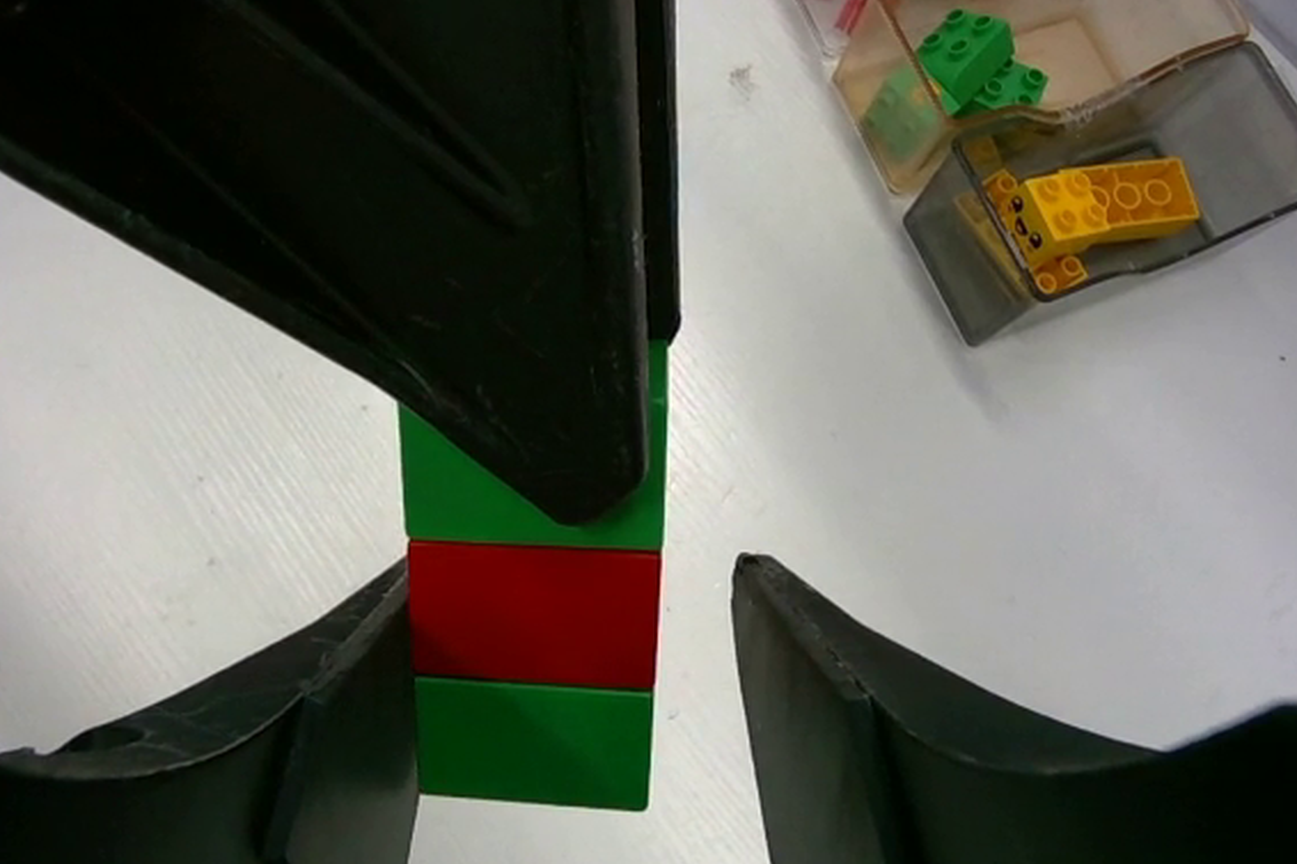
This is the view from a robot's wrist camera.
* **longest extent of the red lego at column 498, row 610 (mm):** 33
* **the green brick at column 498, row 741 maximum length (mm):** 32
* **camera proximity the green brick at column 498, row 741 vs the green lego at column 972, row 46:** green brick
